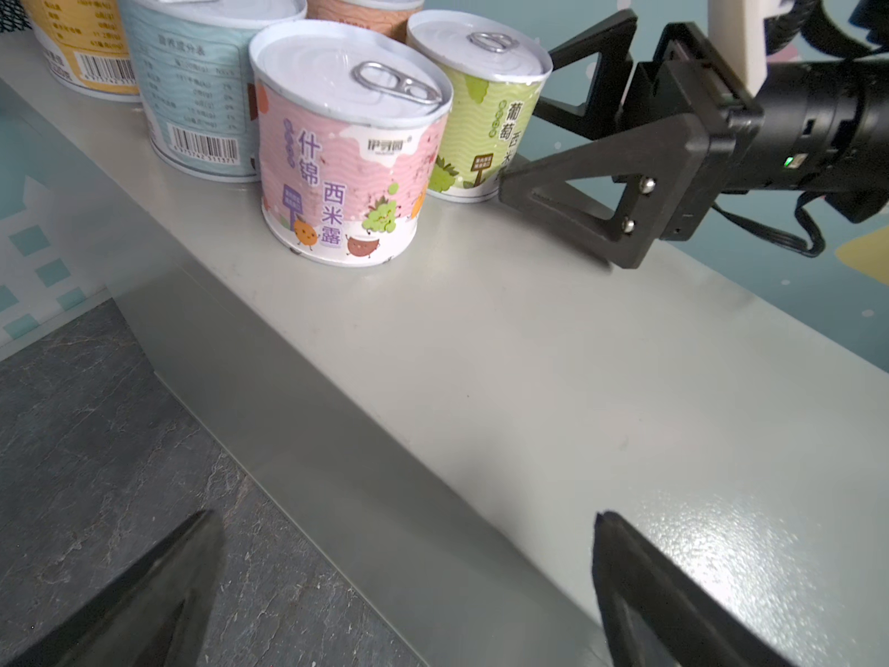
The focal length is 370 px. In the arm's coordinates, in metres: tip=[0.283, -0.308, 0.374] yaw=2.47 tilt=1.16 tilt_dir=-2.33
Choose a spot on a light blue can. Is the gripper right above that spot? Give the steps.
Light blue can: at (188, 40)
Where the gripper would land: (331, 621)
Gap right in the picture: about -0.088 m
Gap up in the picture: about 0.142 m
Picture right, in the arm's axes = (cos(yaw), sin(yaw)) = (cos(2.47), sin(2.47)) = (-0.783, 0.622)
Picture up, in the arm's axes = (-sin(yaw), cos(yaw)) = (-0.622, -0.783)
Move = gap right * picture right + gap up * picture up = -0.088 * (-0.783, 0.622) + 0.142 * (-0.622, -0.783) = (-0.019, -0.166) m
New position = tip + move = (0.283, -0.308) + (-0.019, -0.166) = (0.264, -0.474) m
Length of the move = sqrt((-0.019)^2 + (-0.166)^2) = 0.167 m
Lined up (within 0.02 m)? 0.167 >= 0.02, so no
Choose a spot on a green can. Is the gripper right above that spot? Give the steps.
Green can: at (495, 63)
Where the gripper would land: (331, 621)
Gap right in the picture: about 0.037 m
Gap up in the picture: about 0.182 m
Picture right, in the arm's axes = (cos(yaw), sin(yaw)) = (cos(2.47), sin(2.47)) = (-0.783, 0.622)
Picture up, in the arm's axes = (-sin(yaw), cos(yaw)) = (-0.622, -0.783)
Move = gap right * picture right + gap up * picture up = 0.037 * (-0.783, 0.622) + 0.182 * (-0.622, -0.783) = (-0.142, -0.119) m
New position = tip + move = (0.283, -0.308) + (-0.142, -0.119) = (0.141, -0.427) m
Length of the move = sqrt((-0.142)^2 + (-0.119)^2) = 0.185 m
Lined up (within 0.02 m)? 0.185 >= 0.02, so no
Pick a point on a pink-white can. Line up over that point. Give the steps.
Pink-white can: at (354, 100)
Where the gripper would land: (331, 621)
Gap right in the picture: about -0.025 m, after correcting for the viewing angle (in raw pixels, the point is right of the landing spot)
Gap up in the picture: about 0.114 m
Picture right, in the arm's axes = (cos(yaw), sin(yaw)) = (cos(2.47), sin(2.47)) = (-0.783, 0.622)
Picture up, in the arm's axes = (-sin(yaw), cos(yaw)) = (-0.622, -0.783)
Move = gap right * picture right + gap up * picture up = -0.025 * (-0.783, 0.622) + 0.114 * (-0.622, -0.783) = (-0.051, -0.105) m
New position = tip + move = (0.283, -0.308) + (-0.051, -0.105) = (0.232, -0.413) m
Length of the move = sqrt((-0.051)^2 + (-0.105)^2) = 0.117 m
Already lined up (within 0.02 m)? 0.117 >= 0.02, so no
